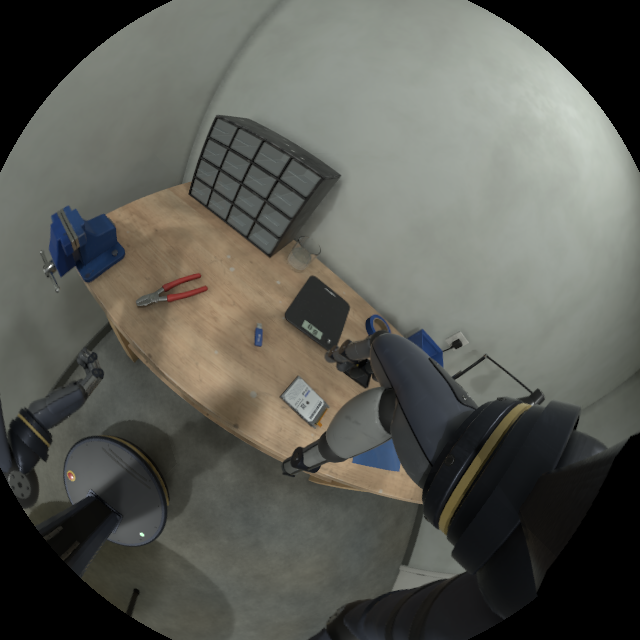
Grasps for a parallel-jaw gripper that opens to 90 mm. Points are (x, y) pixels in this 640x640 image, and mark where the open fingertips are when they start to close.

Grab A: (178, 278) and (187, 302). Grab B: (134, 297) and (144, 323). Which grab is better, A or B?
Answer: A

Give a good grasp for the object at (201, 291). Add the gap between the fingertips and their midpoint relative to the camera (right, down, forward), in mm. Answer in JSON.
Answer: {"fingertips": [[171, 277], [184, 306]], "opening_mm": 88, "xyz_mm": [-317, -64, 397]}

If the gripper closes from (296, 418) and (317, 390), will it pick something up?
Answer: Yes

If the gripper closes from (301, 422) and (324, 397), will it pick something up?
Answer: Yes

